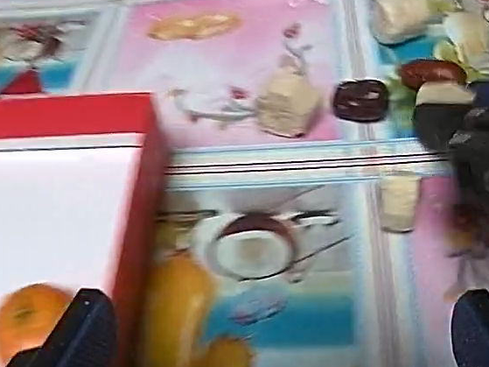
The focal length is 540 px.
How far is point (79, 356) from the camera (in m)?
0.090
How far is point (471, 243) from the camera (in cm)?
19.6
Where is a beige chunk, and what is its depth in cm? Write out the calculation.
Pixel: (399, 194)
Edge pixels: (399, 173), (399, 232)
Size in the image = 232 - 173 = 59 px
Physical size ~ 2.2 cm
Depth = focal length * physical size / size in the image = 540 * 2.2 / 59 = 20.1 cm
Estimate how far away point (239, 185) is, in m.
0.226
